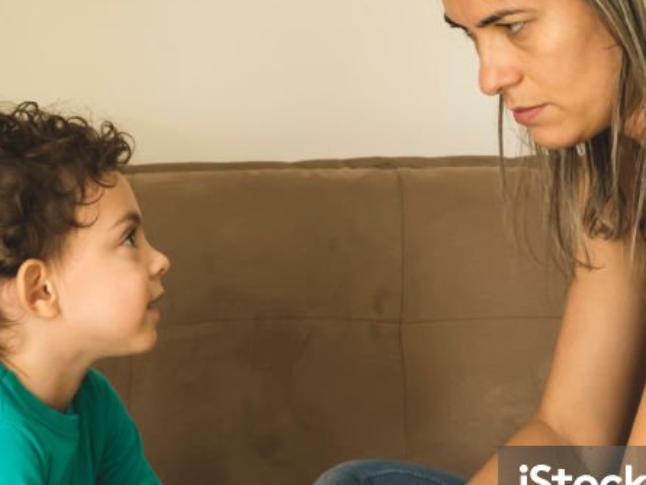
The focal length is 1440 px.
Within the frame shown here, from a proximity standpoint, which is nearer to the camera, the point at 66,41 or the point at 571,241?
the point at 571,241

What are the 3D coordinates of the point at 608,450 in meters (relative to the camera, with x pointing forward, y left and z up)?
(1.69, -0.34, -0.25)

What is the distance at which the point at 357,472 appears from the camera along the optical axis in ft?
5.81

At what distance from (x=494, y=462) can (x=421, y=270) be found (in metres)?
0.41

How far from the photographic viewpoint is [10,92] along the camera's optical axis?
2.40 meters

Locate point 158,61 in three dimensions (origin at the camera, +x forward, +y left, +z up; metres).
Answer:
(2.40, 0.27, 0.30)

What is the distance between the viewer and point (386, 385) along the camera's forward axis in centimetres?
200

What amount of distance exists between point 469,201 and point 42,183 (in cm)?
74

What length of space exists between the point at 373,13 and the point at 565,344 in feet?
2.94

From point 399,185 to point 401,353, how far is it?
0.81 feet

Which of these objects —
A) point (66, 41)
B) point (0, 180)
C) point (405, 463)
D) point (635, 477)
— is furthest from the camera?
point (66, 41)

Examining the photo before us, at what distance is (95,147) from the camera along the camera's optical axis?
154 cm

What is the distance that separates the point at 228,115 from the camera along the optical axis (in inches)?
94.9

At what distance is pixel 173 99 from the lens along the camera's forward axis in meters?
2.40

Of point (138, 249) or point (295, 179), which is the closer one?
point (138, 249)

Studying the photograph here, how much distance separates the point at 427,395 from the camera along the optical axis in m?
2.01

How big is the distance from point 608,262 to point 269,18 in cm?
94

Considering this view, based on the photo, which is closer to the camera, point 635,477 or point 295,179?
point 635,477

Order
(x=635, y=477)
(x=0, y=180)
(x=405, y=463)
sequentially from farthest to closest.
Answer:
1. (x=405, y=463)
2. (x=0, y=180)
3. (x=635, y=477)

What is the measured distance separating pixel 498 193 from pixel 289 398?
1.38 feet

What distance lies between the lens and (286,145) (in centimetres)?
242

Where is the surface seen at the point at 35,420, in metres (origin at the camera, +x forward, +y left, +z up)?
(1.48, 0.30, -0.18)

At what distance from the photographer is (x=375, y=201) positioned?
2060 millimetres
